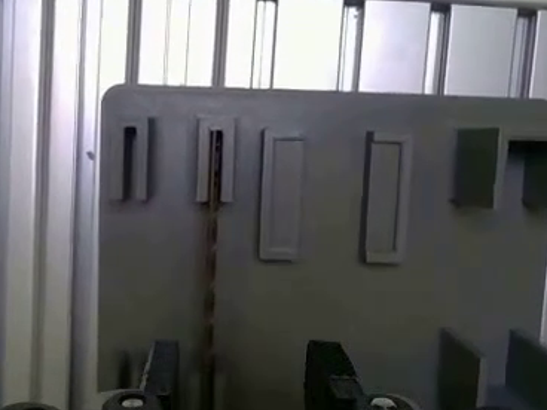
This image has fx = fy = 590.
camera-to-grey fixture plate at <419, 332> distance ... 0.282m
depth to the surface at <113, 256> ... 0.261m
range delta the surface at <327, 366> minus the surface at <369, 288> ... -0.136m
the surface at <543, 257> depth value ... 0.287m
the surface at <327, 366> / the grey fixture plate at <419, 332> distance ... 0.153m
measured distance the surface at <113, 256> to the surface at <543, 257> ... 0.198m
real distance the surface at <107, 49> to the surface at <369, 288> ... 0.162m
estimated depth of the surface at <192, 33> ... 0.263m
